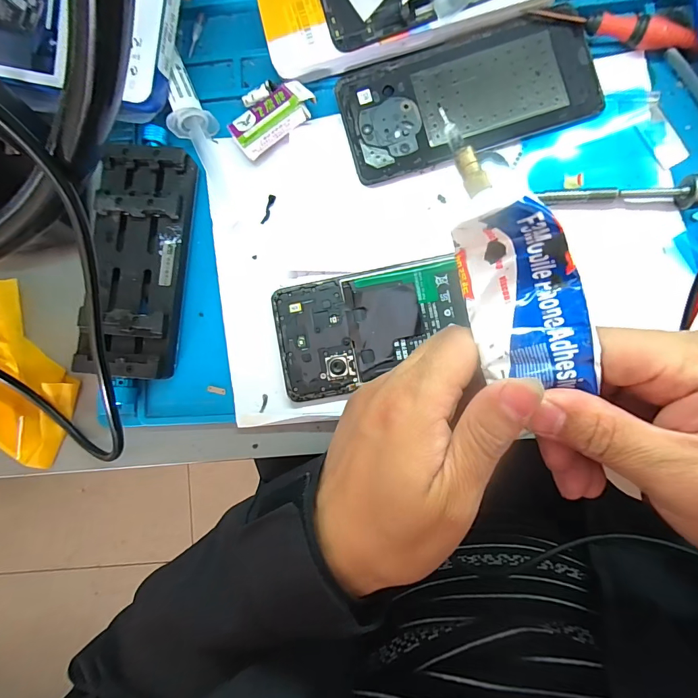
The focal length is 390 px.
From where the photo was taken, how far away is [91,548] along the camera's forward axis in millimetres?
1087

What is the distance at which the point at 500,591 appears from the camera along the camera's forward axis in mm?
278

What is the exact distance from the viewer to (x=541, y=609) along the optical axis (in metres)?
0.26

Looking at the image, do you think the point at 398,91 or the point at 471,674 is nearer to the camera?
the point at 471,674

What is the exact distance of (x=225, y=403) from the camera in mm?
259

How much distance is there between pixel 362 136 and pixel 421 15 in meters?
0.08

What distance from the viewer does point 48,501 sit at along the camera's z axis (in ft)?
3.38

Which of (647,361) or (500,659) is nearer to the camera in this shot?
(647,361)

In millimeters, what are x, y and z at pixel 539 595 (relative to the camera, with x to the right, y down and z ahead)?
(134, 173, 272)

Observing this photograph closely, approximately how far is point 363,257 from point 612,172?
0.552ft

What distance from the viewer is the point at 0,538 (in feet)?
3.40

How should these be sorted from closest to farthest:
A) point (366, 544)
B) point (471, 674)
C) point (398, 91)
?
point (366, 544) < point (471, 674) < point (398, 91)

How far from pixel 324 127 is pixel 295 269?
0.10 meters

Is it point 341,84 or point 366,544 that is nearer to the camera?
point 366,544

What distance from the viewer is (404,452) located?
0.15 meters

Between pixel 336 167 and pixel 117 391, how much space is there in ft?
0.68

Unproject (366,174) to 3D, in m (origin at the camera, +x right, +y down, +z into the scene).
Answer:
(0.012, -0.117, 0.260)

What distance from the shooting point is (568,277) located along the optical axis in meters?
0.16

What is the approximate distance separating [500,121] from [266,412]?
244 mm

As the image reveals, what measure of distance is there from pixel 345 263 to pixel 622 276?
180mm

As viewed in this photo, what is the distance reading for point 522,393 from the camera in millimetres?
144

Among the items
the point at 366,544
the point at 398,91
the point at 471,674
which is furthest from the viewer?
the point at 398,91

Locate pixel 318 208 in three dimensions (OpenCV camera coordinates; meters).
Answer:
(-0.021, -0.096, 0.265)
